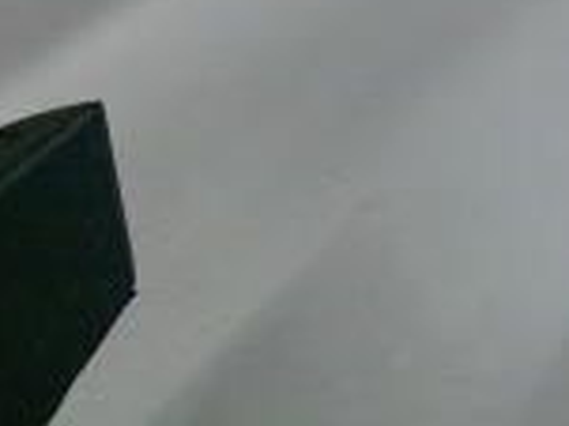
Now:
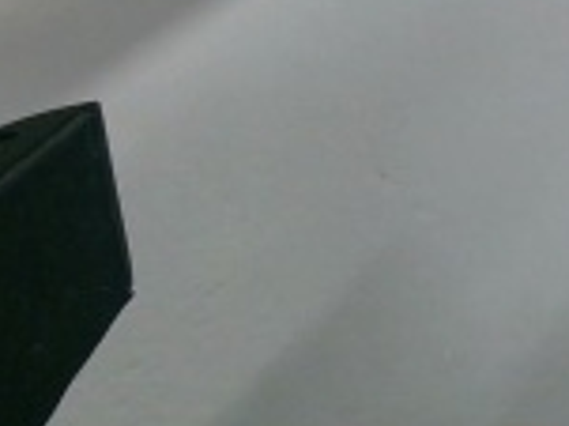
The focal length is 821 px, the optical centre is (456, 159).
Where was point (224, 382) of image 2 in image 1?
[159, 400]
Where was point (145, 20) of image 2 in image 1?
[82, 4]
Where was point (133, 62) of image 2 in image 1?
[69, 49]
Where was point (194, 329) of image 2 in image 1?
[128, 342]
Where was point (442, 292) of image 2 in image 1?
[397, 300]
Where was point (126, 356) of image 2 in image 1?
hidden
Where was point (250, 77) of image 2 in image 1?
[194, 66]
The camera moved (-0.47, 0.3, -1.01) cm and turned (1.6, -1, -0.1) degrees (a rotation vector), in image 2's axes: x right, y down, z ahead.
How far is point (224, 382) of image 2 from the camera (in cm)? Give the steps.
Match in image 1: (159, 400)
Lens distortion: small
Corrected for the turn = (159, 400) rotated by (-1.6, 1, 0.1) degrees = (172, 423)
Shift in x = 172 − 224 = -52 px
Pixels from centre = 172 − 456 = -284 px
Depth = (focal length × move right − pixels from centre × move ahead) / shift = (821 × (-0.47) − (-284) × (-1.01)) / (-52) = (-385.87 − 286.84) / (-52) = -672.71 / (-52) = 12.9 cm
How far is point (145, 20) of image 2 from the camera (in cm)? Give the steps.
Match in image 1: (82, 4)
Lens distortion: small
Corrected for the turn = (82, 4) rotated by (-1.6, 1, 0.1) degrees = (101, 28)
Shift in x = 101 − 145 = -44 px
Pixels from centre = 101 − 456 = -355 px
Depth = (focal length × move right − pixels from centre × move ahead) / shift = (821 × (-0.47) − (-355) × (-1.01)) / (-44) = (-385.87 − 358.55) / (-44) = -744.42 / (-44) = 16.9 cm
